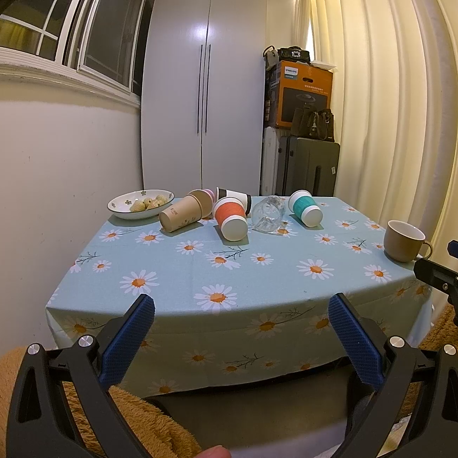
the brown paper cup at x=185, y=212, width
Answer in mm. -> about 59 mm
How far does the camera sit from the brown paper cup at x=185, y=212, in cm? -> about 48.5 cm
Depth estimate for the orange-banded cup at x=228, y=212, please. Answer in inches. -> about 18.1 in
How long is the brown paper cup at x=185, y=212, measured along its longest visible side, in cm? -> about 10.3 cm
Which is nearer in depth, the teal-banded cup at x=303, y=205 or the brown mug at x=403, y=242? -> the brown mug
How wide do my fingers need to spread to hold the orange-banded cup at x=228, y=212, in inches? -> about 2.5 in
